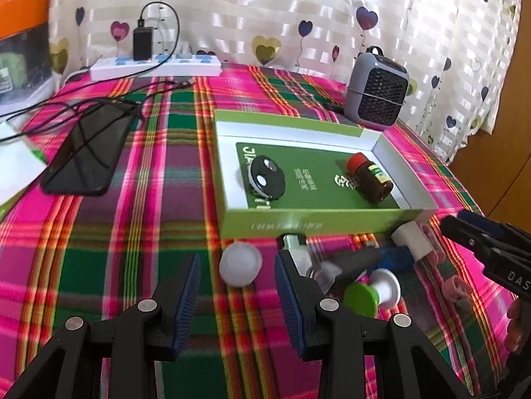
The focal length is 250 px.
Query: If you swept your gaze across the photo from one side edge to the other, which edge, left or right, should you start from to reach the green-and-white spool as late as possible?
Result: Left
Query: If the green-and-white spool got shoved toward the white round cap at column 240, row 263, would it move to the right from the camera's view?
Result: No
